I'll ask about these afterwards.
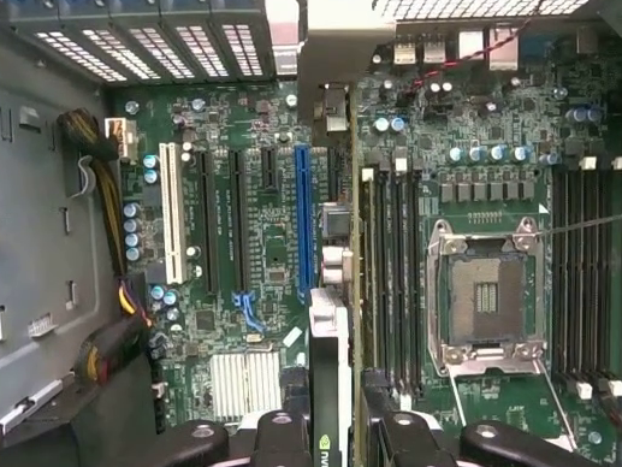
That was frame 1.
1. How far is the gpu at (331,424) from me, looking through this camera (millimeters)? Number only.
129
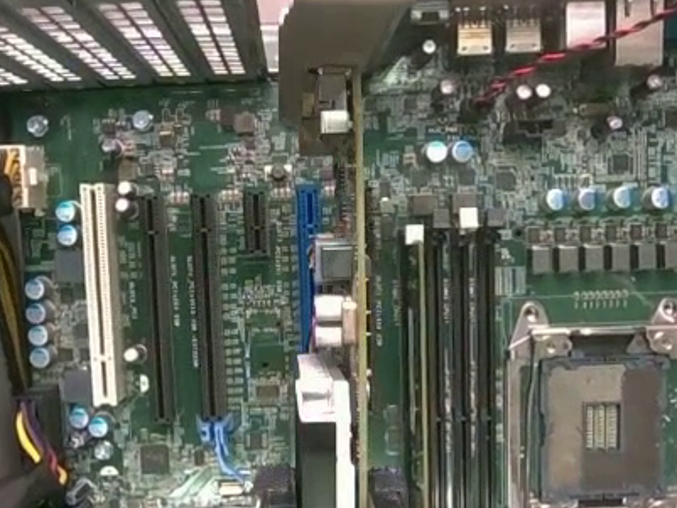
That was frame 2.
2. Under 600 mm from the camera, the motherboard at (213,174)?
Yes
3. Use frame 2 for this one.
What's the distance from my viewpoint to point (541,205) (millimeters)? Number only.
268
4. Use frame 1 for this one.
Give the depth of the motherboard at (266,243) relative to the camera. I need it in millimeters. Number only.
304
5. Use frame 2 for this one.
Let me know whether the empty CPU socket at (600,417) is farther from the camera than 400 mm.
No
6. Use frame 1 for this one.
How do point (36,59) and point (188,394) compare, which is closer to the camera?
point (36,59)
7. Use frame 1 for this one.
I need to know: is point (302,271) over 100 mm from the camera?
Yes
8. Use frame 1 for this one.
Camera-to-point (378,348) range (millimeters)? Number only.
307
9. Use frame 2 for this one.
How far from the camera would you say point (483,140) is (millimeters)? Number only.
268
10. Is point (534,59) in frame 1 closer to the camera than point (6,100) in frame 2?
No
